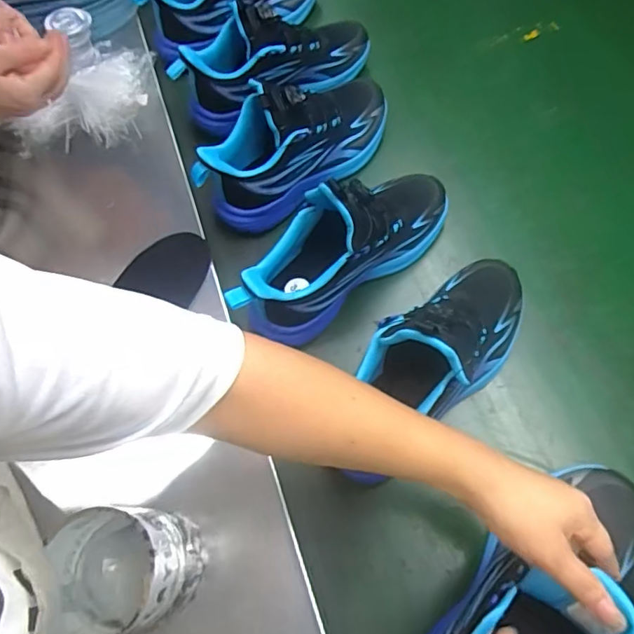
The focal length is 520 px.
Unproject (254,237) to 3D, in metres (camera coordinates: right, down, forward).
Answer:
(-0.072, -0.096, 0.616)

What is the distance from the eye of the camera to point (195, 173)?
530mm

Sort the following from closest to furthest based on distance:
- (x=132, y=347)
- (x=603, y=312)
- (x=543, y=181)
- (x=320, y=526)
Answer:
(x=132, y=347) → (x=320, y=526) → (x=603, y=312) → (x=543, y=181)

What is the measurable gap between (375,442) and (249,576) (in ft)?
0.95

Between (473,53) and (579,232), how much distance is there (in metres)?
0.33

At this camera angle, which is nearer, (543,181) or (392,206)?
(392,206)

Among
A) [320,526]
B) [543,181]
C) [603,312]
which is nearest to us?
[320,526]

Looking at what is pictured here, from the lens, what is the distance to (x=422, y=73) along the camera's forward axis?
0.70m

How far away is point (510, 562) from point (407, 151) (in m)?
0.46

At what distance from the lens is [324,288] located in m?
0.49

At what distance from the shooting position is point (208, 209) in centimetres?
59.8

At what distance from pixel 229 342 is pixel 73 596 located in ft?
0.85

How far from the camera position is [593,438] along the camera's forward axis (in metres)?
0.50

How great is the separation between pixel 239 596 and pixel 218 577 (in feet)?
0.09

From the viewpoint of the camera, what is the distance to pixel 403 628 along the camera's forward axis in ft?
1.54

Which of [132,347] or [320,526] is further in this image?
[320,526]

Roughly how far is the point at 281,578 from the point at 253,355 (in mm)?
315

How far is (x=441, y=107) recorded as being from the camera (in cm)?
67.6

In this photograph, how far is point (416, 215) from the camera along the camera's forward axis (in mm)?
541

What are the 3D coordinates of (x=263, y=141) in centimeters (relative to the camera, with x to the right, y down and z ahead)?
(-6.0, -20.1, 58.4)

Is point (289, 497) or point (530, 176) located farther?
point (530, 176)

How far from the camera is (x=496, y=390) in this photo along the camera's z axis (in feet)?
1.74

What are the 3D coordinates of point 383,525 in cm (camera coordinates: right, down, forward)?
(6.3, 18.7, 49.8)
